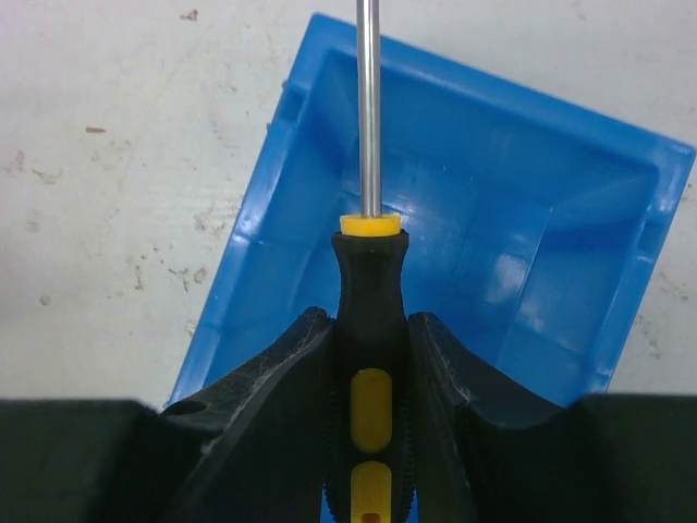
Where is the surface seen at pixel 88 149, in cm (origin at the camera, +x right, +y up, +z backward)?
(-16.0, 6.9, -30.0)

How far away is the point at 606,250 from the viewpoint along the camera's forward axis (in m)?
0.186

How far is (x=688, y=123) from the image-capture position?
0.872 ft

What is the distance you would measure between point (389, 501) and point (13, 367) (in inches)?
11.32

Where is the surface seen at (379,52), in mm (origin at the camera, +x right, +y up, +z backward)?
(8, 56, -126)

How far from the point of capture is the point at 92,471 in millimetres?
32

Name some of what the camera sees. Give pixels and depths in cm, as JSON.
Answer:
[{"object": "screwdriver", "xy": [369, 316], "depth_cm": 12.1}]

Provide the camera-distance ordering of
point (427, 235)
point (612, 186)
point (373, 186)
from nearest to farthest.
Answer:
point (373, 186) < point (612, 186) < point (427, 235)

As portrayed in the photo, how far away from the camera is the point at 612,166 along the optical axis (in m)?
0.179

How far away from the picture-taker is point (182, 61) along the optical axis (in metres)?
0.295

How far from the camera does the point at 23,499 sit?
3.1 centimetres

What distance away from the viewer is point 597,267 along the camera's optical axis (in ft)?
0.620

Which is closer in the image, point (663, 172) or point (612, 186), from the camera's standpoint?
point (663, 172)

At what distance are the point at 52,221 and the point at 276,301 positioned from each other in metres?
0.161

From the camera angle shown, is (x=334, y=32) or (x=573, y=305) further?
(x=573, y=305)

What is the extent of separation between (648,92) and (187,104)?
10.94 inches

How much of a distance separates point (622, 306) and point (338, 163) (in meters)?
0.165

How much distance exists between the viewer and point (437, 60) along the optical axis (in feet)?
0.570
